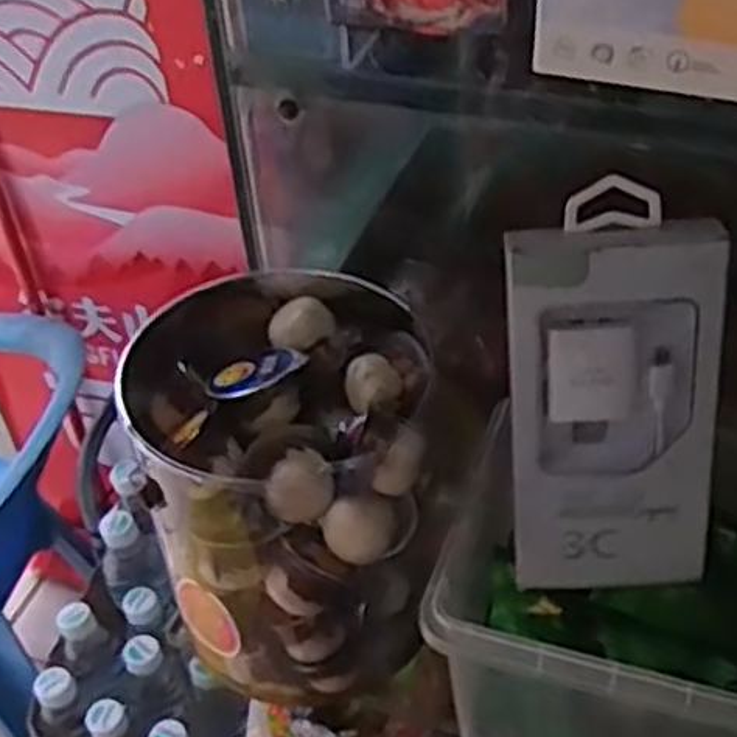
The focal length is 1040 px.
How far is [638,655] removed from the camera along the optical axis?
484 mm

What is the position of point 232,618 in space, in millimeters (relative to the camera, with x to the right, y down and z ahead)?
(-68, 125, 515)

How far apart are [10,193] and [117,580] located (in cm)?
64.1

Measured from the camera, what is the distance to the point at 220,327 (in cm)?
55.2

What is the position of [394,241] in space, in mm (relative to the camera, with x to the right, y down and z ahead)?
(16, -77, 645)

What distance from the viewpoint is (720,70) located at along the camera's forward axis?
0.341 m

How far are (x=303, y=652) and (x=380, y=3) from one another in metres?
0.301

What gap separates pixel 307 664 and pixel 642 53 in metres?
0.324

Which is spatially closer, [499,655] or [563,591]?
[499,655]

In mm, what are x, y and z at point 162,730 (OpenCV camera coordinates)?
(-177, 310, 873)

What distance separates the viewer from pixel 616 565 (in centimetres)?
49.5

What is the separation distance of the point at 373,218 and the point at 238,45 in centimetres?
15.9

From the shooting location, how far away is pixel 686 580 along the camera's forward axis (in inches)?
19.57

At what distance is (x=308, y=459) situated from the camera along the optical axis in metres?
0.477

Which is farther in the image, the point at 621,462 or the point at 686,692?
the point at 621,462

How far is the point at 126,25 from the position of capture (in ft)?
4.011

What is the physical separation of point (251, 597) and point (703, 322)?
254 millimetres

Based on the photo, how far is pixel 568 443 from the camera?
48.4 cm

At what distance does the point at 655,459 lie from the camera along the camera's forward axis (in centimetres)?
47.8

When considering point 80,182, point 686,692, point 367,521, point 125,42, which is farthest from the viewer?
point 80,182

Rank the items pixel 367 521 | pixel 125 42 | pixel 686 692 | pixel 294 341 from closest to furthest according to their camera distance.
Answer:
1. pixel 686 692
2. pixel 367 521
3. pixel 294 341
4. pixel 125 42

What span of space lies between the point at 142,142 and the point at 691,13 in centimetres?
109.0

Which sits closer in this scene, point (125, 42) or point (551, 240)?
point (551, 240)
